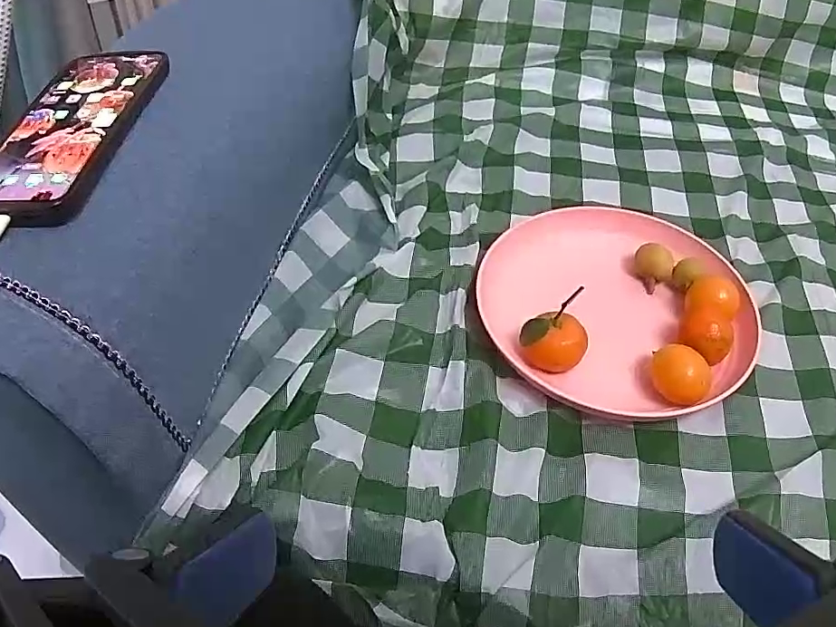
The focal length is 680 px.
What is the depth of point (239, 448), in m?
0.338
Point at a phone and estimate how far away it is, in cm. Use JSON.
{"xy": [66, 135], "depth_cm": 29.9}
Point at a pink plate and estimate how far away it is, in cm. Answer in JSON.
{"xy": [587, 256], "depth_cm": 50.7}
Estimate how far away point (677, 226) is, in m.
0.506
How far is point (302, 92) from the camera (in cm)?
45.6
